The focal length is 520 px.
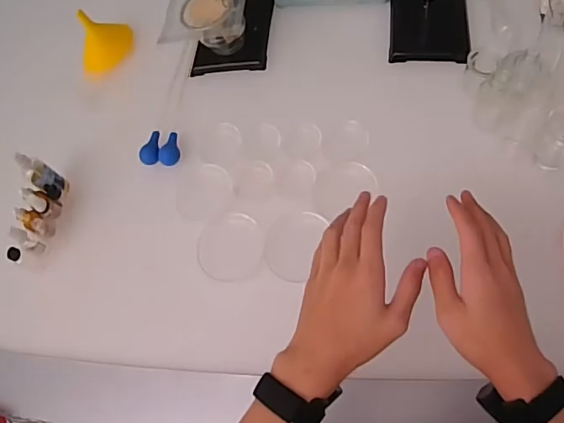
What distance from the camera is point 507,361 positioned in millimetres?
371

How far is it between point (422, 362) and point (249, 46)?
1.832 ft

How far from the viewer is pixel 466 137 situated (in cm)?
69.0

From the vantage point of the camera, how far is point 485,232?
16.85 inches

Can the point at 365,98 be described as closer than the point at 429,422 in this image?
No

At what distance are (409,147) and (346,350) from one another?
1.250ft

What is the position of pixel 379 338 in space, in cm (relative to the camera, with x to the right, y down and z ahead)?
(7.8, 10.3, 40.7)

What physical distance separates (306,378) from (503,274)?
0.187 meters

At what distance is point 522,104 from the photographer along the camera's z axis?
66.2 cm

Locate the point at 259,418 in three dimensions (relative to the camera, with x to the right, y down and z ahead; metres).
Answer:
(-0.022, 0.165, 0.394)

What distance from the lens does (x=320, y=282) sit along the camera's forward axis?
44.4 centimetres

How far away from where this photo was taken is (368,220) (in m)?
0.458

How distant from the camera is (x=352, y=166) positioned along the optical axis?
27.78 inches

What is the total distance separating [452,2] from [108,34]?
0.625 meters

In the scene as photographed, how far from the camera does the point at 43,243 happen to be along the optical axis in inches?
30.09

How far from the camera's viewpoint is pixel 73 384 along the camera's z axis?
29.50 inches

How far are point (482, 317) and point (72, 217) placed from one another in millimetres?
657

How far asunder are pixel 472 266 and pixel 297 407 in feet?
0.607

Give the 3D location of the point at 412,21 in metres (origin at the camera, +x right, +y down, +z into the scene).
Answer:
(0.207, -0.327, 0.814)
